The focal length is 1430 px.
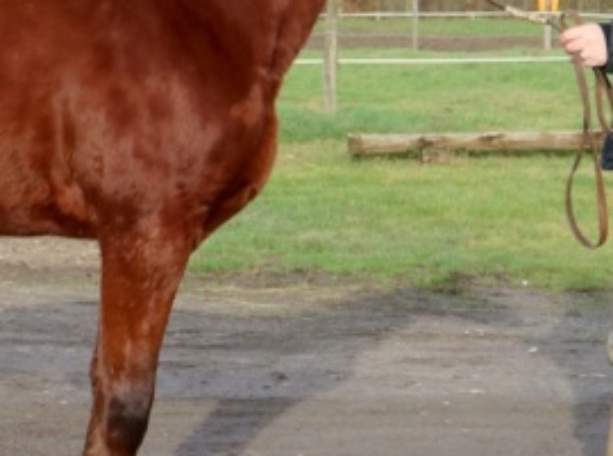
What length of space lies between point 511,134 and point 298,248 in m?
4.66

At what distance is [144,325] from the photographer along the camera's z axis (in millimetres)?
4175

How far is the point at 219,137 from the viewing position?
13.6ft

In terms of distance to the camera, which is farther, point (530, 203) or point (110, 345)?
point (530, 203)

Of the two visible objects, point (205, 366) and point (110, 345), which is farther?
point (205, 366)

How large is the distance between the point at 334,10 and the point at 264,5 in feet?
47.1

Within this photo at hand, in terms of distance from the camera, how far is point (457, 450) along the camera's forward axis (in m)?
5.86

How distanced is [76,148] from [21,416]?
2289mm

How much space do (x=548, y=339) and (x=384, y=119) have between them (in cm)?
962

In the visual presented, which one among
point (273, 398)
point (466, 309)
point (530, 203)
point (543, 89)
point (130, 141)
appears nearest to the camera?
point (130, 141)

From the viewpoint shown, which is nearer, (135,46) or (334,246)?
(135,46)

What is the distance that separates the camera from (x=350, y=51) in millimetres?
27357

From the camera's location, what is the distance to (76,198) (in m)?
4.15

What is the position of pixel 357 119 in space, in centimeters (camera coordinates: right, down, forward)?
(60, -129, 1694)

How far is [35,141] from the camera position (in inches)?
162

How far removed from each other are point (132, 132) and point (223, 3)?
1.69ft

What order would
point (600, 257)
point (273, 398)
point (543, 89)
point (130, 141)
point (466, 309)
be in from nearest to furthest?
1. point (130, 141)
2. point (273, 398)
3. point (466, 309)
4. point (600, 257)
5. point (543, 89)

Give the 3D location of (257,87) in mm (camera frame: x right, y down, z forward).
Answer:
(-145, -420, 4265)

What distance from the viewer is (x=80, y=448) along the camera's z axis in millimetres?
5685

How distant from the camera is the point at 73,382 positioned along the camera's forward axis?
6606 mm

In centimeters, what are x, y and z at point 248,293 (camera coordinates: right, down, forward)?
(-36, 40, 888)

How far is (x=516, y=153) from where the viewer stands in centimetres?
1458

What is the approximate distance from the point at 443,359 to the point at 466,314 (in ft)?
3.80
